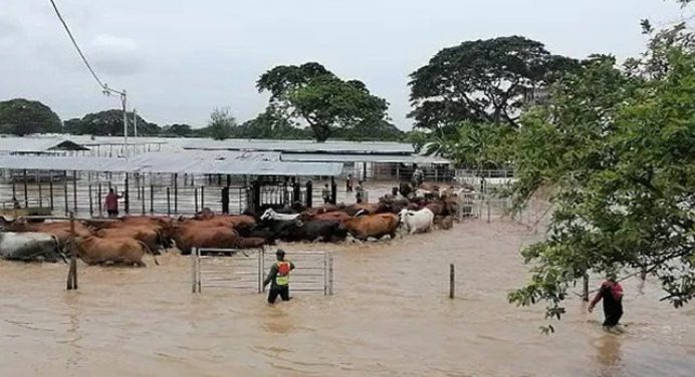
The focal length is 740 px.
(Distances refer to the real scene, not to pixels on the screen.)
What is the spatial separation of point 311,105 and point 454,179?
15897 mm

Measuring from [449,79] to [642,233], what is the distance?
1950 inches

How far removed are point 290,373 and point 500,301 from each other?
20.1 feet

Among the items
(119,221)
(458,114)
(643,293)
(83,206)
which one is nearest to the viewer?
(643,293)

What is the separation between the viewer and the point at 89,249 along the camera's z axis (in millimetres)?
17656

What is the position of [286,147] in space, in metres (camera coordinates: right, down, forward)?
(-4.51, -3.02, 54.59)

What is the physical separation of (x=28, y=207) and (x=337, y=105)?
3251 cm

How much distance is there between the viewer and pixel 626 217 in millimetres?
7094

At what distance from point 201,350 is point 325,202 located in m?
19.5

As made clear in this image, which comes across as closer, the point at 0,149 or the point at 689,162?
the point at 689,162

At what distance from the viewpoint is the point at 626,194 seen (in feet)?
23.5

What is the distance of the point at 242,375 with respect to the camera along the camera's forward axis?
33.8 ft

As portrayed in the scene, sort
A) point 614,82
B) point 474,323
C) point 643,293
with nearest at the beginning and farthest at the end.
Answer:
point 614,82
point 474,323
point 643,293

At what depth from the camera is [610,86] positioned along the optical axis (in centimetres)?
798

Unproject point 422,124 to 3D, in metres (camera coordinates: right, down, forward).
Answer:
(5.77, -4.92, 56.72)

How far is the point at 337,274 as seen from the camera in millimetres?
17656

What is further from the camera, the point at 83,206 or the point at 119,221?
the point at 83,206

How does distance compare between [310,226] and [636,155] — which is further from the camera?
[310,226]

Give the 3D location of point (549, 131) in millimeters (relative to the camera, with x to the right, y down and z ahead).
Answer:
(2128, -597, 7734)

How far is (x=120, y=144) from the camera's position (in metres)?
61.0

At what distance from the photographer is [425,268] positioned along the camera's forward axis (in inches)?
744

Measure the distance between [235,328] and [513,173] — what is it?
6231 millimetres

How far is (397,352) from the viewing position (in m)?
11.4
